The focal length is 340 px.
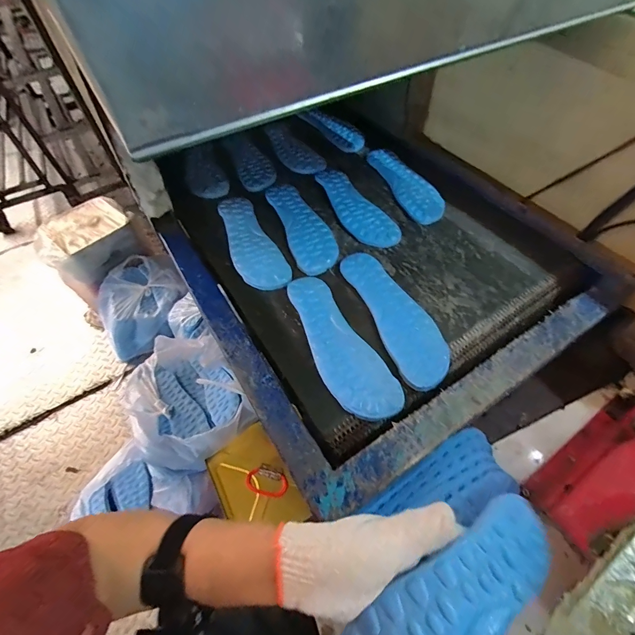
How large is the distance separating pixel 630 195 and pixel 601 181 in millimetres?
46

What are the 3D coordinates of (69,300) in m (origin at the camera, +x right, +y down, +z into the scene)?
(-1.010, -0.071, 1.375)

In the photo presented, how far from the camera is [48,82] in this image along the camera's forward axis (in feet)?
6.110

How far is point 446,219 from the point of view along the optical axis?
617 millimetres

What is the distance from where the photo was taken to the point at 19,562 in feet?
0.792

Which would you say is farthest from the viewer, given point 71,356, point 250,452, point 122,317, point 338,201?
point 71,356

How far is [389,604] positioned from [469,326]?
0.352 metres

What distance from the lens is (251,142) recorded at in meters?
0.718

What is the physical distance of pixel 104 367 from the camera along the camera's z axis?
124.0 centimetres

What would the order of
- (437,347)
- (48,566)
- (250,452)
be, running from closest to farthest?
(48,566) → (437,347) → (250,452)

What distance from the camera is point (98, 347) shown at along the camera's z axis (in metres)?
1.282

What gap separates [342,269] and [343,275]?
0.012 metres

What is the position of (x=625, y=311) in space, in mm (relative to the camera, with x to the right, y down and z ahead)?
(475, -9, 522)

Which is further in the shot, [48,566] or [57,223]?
[57,223]

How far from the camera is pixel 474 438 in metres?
0.440

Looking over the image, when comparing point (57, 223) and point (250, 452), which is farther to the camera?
point (57, 223)

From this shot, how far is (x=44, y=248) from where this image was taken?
3.756ft

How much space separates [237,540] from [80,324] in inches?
54.59

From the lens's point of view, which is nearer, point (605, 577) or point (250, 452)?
point (605, 577)

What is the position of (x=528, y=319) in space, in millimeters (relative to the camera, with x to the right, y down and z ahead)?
(316, 3, 506)

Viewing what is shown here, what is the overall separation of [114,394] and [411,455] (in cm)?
114.9

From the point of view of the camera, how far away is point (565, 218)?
57.8 centimetres

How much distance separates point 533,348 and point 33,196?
6.964ft
